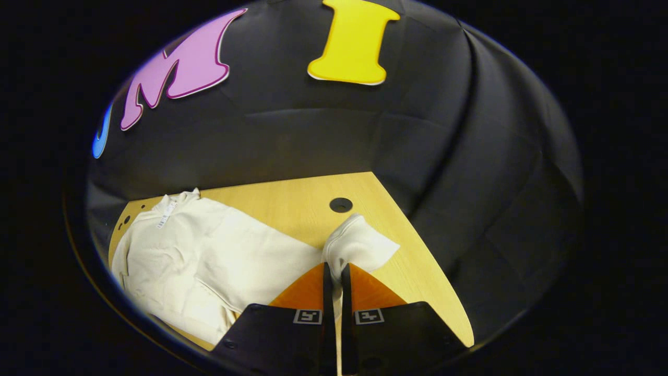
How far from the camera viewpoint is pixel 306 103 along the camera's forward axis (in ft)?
1.003

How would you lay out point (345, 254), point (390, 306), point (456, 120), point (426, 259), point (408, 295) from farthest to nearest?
1. point (456, 120)
2. point (426, 259)
3. point (408, 295)
4. point (345, 254)
5. point (390, 306)

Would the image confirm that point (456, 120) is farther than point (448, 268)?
No

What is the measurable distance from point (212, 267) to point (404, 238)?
1.248 feet

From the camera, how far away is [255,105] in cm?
27.5

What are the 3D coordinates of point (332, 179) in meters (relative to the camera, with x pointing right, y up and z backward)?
(-0.007, 0.043, -0.478)

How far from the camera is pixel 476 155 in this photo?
1.148ft

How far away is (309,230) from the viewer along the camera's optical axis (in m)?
0.324

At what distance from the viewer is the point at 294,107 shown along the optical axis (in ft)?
1.002

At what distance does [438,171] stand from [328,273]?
0.518 meters

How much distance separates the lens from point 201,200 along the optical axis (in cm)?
35.8

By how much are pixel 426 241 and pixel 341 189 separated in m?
0.414

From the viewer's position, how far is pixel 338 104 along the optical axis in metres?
0.325

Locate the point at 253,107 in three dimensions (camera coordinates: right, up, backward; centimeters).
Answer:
(-17.0, 20.0, -27.7)

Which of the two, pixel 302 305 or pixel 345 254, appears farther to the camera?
pixel 345 254

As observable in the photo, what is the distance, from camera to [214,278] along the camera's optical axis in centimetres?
20.1

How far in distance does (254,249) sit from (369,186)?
336 millimetres

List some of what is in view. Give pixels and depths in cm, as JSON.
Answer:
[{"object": "table", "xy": [292, 201], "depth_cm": 39.6}]
